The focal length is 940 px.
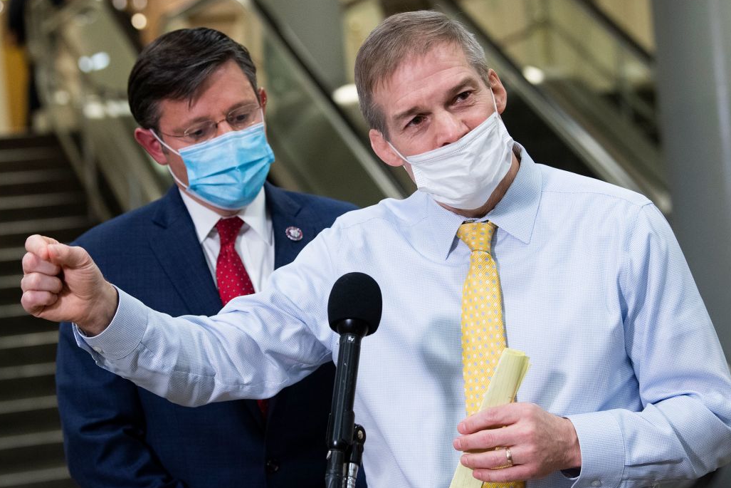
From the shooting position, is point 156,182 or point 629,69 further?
point 629,69

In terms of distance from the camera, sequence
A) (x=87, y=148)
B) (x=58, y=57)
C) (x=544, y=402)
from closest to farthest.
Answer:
(x=544, y=402) < (x=87, y=148) < (x=58, y=57)

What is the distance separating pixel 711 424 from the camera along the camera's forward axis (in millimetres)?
1723

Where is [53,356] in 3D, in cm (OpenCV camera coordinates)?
(-207, 75, 626)

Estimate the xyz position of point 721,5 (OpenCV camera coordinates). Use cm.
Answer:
(172, -115, 453)

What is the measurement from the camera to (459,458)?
6.09 feet

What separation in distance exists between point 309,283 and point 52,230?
5552 millimetres

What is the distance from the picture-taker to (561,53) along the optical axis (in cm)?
976

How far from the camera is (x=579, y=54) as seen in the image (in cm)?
945

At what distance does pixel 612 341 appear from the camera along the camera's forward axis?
1.79 meters

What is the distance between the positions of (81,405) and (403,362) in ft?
3.31

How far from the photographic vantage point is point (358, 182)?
5554 millimetres

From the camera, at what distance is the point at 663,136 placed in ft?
16.3

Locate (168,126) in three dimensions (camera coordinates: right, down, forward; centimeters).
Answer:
(-56, -34, 270)

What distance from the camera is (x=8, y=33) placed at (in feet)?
35.8

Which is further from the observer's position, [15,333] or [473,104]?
[15,333]

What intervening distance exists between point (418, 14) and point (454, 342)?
2.28 feet

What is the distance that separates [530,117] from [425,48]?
5.67 meters

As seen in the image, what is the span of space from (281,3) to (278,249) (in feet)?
17.6

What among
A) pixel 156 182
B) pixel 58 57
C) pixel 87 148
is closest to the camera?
pixel 156 182

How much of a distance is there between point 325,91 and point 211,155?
3.65 metres

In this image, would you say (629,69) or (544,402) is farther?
(629,69)

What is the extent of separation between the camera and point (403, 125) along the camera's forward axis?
1968 mm
